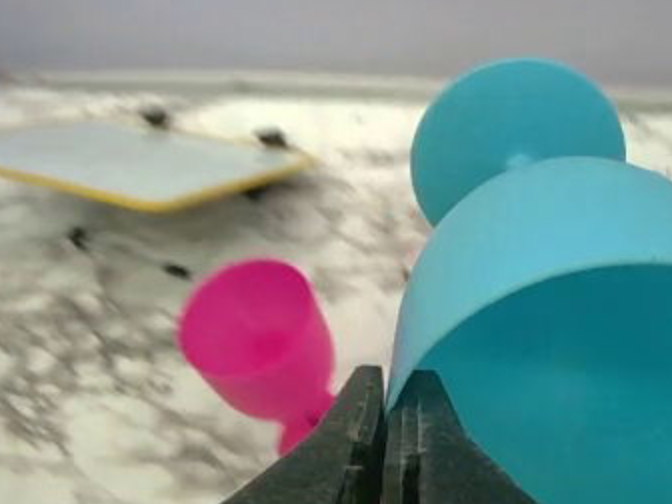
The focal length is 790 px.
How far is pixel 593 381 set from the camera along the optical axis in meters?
0.183

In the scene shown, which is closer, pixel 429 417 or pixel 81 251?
pixel 429 417

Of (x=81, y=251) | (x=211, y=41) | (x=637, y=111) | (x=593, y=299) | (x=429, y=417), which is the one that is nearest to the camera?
(x=429, y=417)

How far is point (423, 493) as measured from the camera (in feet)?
0.278

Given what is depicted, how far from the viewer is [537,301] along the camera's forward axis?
186 millimetres

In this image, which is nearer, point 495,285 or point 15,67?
point 495,285

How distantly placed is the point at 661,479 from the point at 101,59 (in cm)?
92.1

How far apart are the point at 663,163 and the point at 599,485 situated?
0.556m

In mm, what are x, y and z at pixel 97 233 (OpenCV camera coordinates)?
(-228, -17, 794)

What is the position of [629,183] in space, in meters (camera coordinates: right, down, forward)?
(0.056, -0.013, 0.146)

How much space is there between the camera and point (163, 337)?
68.8 centimetres

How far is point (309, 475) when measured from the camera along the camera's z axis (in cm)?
9.2

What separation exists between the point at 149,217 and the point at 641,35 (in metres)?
0.491

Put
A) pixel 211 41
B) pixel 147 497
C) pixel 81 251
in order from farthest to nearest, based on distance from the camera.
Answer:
pixel 211 41 → pixel 81 251 → pixel 147 497

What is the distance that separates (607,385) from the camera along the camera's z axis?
18.2cm

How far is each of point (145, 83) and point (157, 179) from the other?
332 mm

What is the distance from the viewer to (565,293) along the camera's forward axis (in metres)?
0.186

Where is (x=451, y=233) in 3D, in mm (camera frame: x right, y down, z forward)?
(23, -4, 158)

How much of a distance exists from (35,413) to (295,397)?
1.026 ft

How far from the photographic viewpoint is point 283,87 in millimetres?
869

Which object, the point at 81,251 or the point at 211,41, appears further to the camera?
the point at 211,41

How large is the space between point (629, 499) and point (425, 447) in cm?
8.9

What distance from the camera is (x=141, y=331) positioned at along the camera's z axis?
0.698 meters
